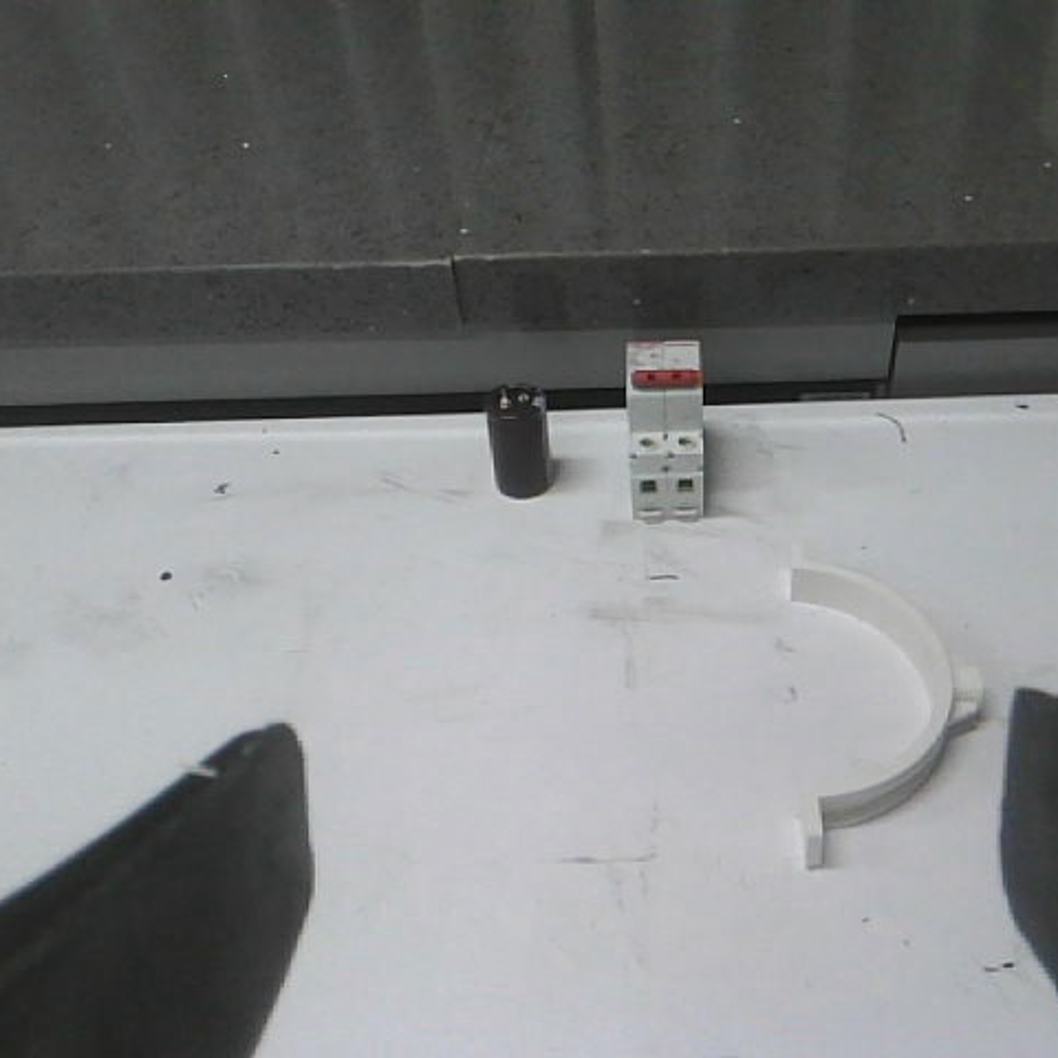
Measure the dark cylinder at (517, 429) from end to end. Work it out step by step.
Actual size ≈ 5.7 cm
Opposite edges: (514, 385), (523, 497)
Apparent size = sqrt((523 - 514)^2 + (497 - 385)^2) = 112 px
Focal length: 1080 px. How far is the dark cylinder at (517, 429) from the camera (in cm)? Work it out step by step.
Distance from the camera = focal length * actual size / apparent size = 1080 * 5.7 / 112 = 55.0 cm
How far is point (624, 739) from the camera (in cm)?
43.0
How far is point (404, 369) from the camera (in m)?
0.59
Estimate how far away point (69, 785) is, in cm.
42.2
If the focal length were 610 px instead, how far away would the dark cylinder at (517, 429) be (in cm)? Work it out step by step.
Distance from the camera = focal length * actual size / apparent size = 610 * 5.7 / 112 = 31.0 cm
